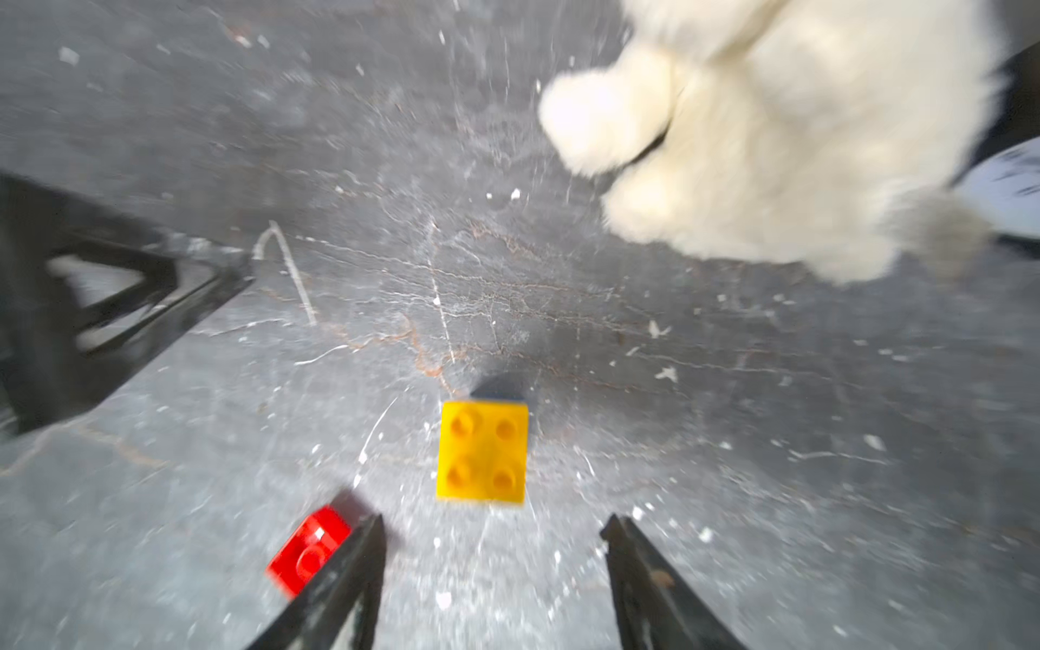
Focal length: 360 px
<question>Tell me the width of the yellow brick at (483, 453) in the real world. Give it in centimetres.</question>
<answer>3.2 centimetres</answer>
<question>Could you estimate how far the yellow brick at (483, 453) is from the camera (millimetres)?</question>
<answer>131 millimetres</answer>
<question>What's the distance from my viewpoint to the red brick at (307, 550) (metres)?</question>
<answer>0.183 metres</answer>
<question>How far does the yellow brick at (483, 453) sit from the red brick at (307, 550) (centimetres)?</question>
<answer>12.2 centimetres</answer>
